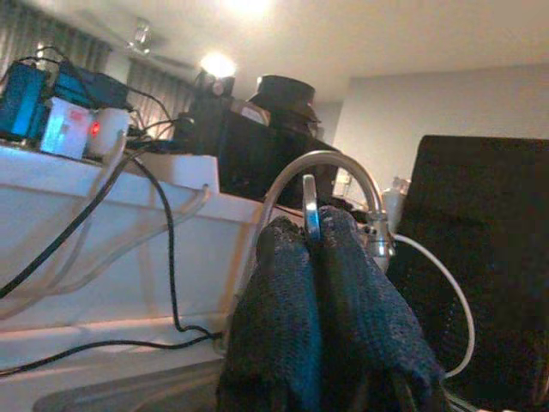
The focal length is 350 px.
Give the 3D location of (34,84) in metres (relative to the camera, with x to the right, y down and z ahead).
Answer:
(-0.278, -0.143, 0.396)

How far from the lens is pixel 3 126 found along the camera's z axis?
0.380 meters

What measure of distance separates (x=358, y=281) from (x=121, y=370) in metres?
0.463

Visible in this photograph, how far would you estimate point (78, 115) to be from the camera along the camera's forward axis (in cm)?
42.1

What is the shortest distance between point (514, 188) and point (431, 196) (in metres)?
0.131

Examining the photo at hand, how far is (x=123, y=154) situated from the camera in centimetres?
43.0

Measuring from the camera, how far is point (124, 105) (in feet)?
1.481

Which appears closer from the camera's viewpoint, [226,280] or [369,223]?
[369,223]

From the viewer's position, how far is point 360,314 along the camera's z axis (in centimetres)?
6.1

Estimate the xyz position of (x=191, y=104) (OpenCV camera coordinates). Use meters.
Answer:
(-0.177, -0.217, 0.719)

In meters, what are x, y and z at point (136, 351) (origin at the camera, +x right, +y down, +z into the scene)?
(-0.193, 0.195, 0.479)

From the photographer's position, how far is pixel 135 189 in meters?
0.421

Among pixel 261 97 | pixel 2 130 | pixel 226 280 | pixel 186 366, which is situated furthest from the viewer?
pixel 261 97

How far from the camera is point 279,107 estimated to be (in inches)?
29.52

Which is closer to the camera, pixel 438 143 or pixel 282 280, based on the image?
pixel 282 280

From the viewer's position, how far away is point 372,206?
1.352 ft

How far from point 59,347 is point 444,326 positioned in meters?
0.595

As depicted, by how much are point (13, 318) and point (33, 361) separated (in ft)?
0.191

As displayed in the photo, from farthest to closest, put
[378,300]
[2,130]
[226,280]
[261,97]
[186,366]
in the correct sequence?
[261,97], [226,280], [186,366], [2,130], [378,300]

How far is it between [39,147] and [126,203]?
0.375ft

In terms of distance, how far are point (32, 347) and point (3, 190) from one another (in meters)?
0.181

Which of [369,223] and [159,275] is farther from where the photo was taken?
[159,275]

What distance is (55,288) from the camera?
0.392 meters
